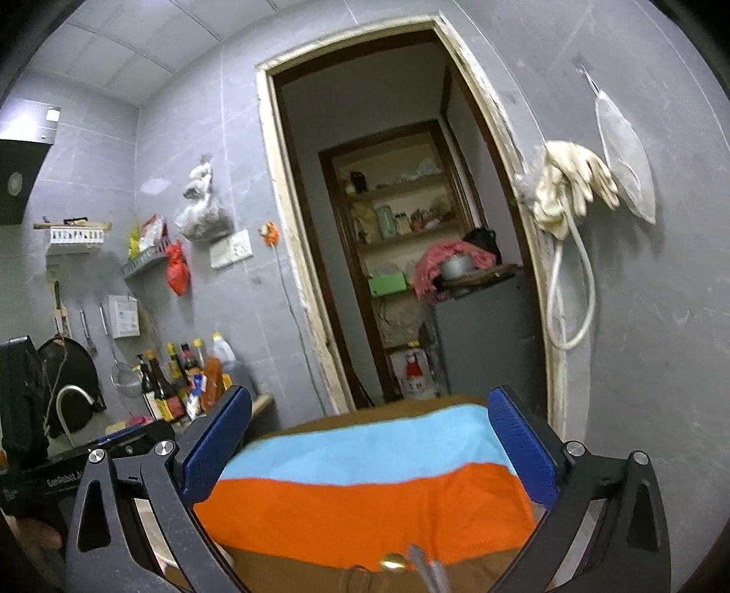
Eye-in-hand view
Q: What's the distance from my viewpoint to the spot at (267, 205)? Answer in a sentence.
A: In this image, the depth of the spot at (267, 205) is roughly 79.7cm.
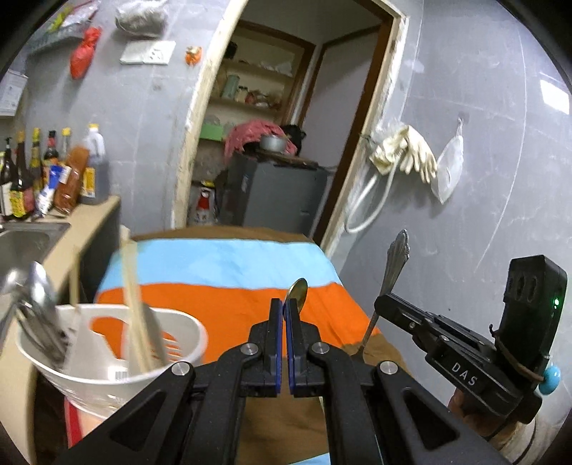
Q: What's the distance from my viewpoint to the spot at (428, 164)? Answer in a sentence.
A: In this image, the depth of the spot at (428, 164) is roughly 63.0cm.
